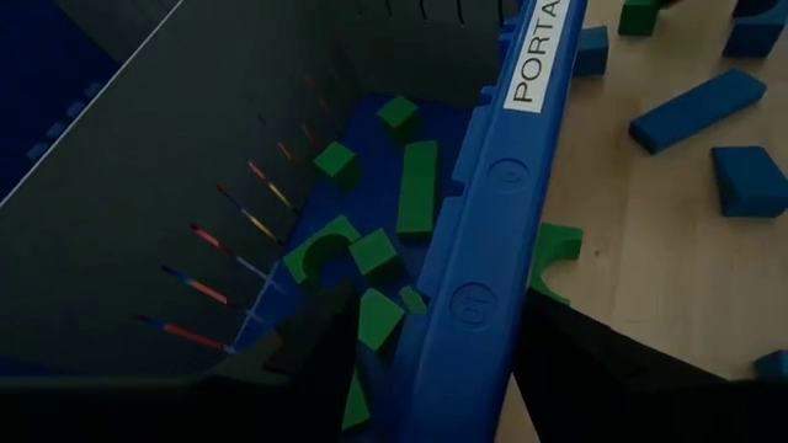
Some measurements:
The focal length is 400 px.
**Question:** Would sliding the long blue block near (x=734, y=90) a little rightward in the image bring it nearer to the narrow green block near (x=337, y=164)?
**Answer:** No.

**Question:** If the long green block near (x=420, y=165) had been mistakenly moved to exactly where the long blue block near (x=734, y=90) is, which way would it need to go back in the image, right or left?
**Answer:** Left.

